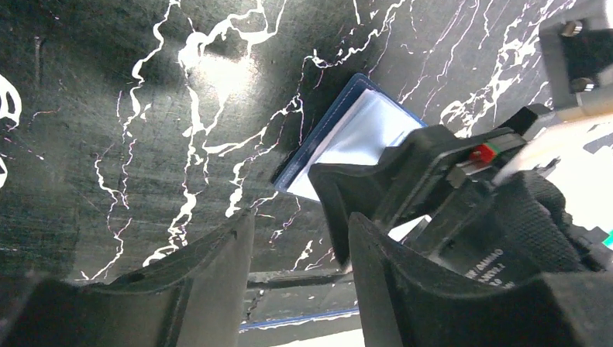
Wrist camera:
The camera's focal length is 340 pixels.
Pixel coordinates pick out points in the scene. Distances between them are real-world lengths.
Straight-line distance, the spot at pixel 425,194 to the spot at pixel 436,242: 2.7 centimetres.
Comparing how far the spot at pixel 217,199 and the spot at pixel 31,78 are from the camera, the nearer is the spot at pixel 31,78.
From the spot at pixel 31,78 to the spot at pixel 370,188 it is 17.4 centimetres.
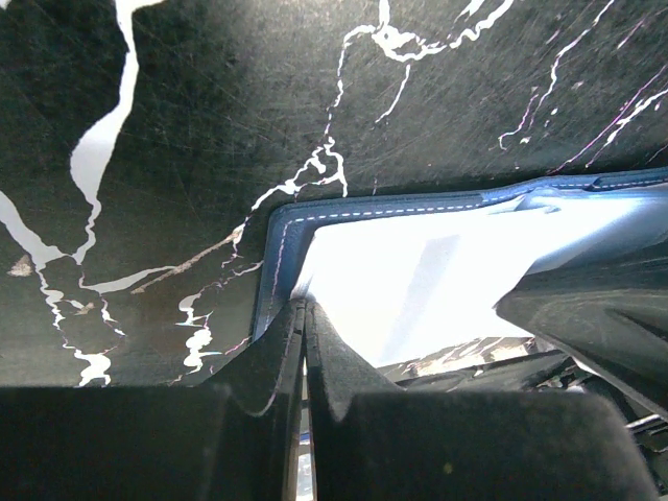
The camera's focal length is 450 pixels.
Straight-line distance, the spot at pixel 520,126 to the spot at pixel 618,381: 11.0 centimetres.
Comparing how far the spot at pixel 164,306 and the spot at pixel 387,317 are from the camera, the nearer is the spot at pixel 164,306.
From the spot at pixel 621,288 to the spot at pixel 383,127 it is 10.8 centimetres.
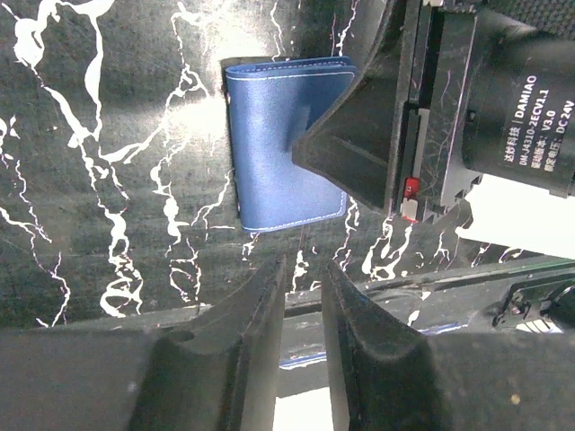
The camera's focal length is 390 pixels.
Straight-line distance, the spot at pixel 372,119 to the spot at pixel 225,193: 11.7 centimetres.
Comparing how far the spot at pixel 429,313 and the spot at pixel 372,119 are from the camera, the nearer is the spot at pixel 372,119.
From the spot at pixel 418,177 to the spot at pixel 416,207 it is 1.2 centimetres.
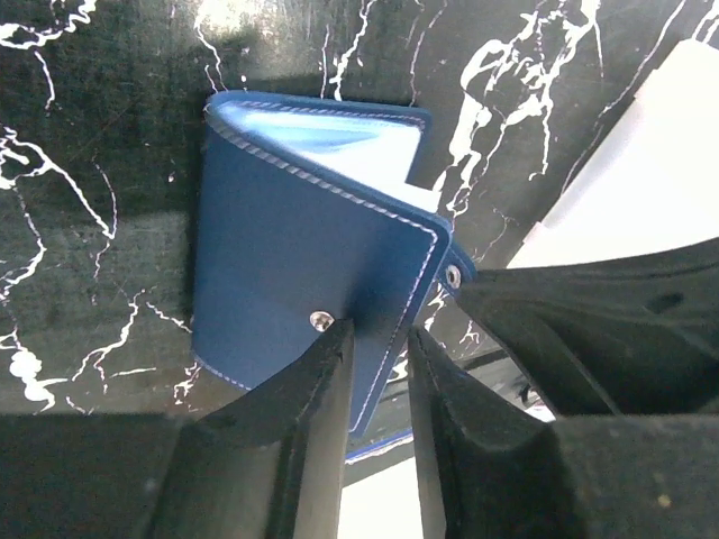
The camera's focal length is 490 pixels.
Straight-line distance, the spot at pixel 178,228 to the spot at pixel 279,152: 5.2 centimetres.
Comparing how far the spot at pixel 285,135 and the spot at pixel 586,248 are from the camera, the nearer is the spot at pixel 285,135.
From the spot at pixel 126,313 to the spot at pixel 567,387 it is 15.5 centimetres.
